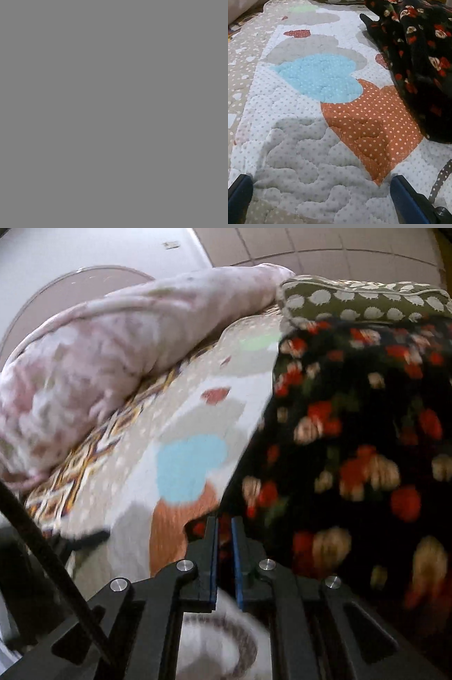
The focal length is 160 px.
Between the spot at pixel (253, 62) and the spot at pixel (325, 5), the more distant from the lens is the spot at pixel (325, 5).
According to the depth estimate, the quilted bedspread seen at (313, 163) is 104 mm from the camera.
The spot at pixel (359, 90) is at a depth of 158 mm.
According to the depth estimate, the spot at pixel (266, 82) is 151 mm from the camera.
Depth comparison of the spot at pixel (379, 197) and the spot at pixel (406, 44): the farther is the spot at pixel (406, 44).
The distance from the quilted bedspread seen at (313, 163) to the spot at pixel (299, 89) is 75 mm.
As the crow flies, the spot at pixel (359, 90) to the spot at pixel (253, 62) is 132 mm.
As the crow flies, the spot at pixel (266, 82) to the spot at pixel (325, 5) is 372 mm.
